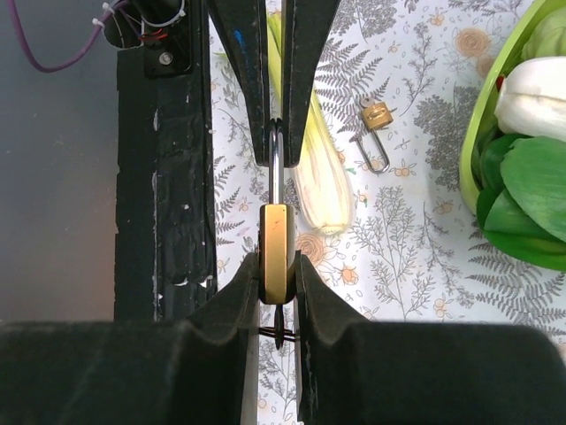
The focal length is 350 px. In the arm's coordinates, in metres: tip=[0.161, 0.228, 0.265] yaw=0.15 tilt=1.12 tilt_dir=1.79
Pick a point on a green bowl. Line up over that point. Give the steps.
Green bowl: pixel (482, 128)
Where the gripper would land: (280, 261)
Offset right in the image ≈ 0.168 m
Offset up in the image ≈ 0.143 m
Image right, in the arm's axes = (cos(yaw), sin(yaw)) = (cos(0.15), sin(0.15)) = (0.989, 0.149)
Image up, in the arm's axes = (-sin(yaw), cos(yaw)) = (-0.149, 0.989)
Move = offset right × image right + offset up × image up = 0.168 × (0.989, 0.149) + 0.143 × (-0.149, 0.989) = (0.145, 0.166) m
Goal = tip + move = (0.161, 0.228) + (0.145, 0.166) = (0.306, 0.394) m
Length of the move = √(0.145² + 0.166²) = 0.220 m
Lined up to begin with (within 0.02 m)? 0.220 ≥ 0.02, so no
